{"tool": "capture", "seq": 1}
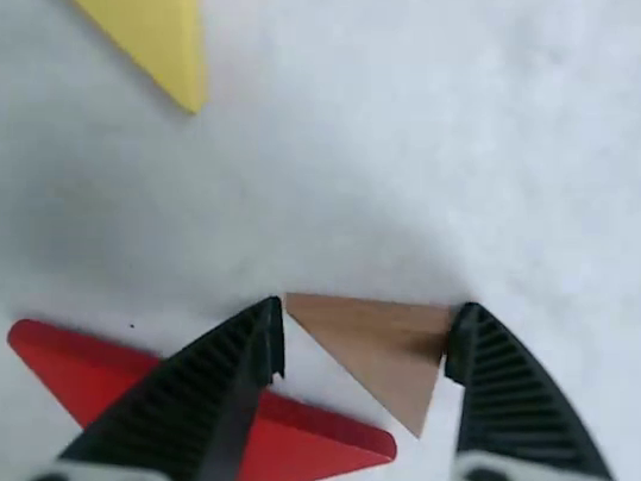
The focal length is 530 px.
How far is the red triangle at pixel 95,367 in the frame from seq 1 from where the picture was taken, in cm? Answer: 12
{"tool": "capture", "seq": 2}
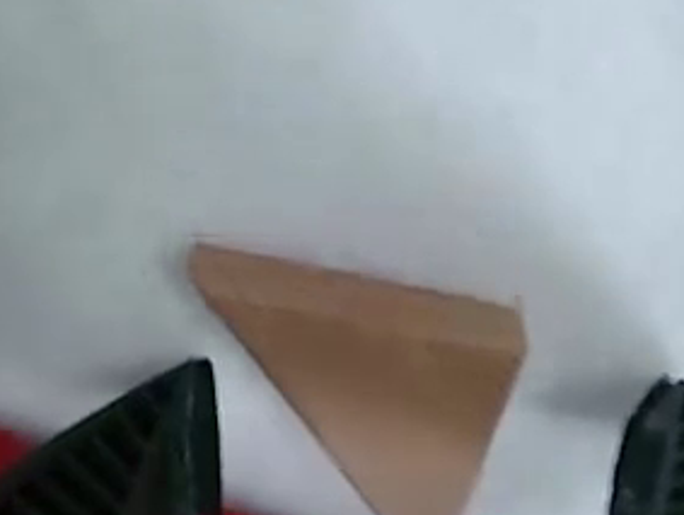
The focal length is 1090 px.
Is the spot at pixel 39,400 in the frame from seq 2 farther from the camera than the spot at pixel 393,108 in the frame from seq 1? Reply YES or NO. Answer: YES
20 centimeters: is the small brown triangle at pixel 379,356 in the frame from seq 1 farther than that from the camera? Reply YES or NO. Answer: NO
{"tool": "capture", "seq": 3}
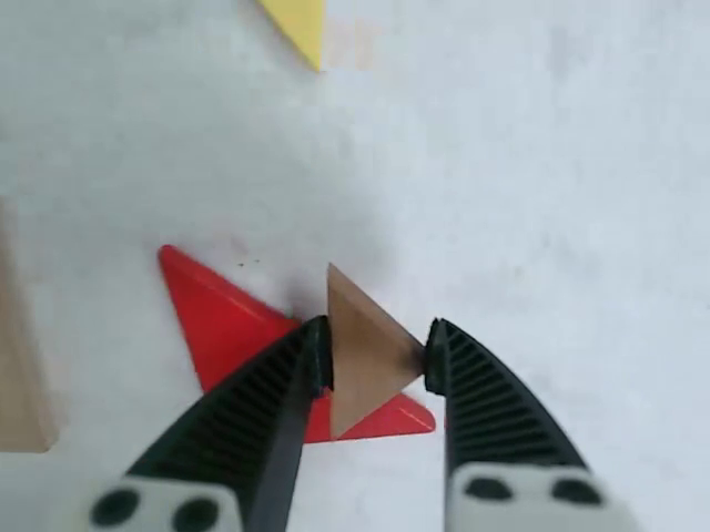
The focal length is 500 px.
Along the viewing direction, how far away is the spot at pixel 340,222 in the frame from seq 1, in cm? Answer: 11
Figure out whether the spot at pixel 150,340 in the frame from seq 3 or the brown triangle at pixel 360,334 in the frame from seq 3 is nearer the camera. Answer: brown triangle at pixel 360,334 in the frame from seq 3
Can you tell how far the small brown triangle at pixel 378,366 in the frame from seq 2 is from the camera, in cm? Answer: 11
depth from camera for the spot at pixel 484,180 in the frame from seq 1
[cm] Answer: 10
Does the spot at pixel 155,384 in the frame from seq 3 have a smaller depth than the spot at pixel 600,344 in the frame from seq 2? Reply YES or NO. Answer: NO
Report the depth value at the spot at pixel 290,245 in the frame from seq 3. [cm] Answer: 14
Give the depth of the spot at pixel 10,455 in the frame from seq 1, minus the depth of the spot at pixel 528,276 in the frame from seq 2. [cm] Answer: 4
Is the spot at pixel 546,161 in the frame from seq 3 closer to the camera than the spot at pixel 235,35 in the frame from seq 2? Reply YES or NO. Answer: NO
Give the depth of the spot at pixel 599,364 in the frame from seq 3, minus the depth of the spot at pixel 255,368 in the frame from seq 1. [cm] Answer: 4
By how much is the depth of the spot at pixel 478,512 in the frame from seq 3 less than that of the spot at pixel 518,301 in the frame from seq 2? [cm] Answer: 4
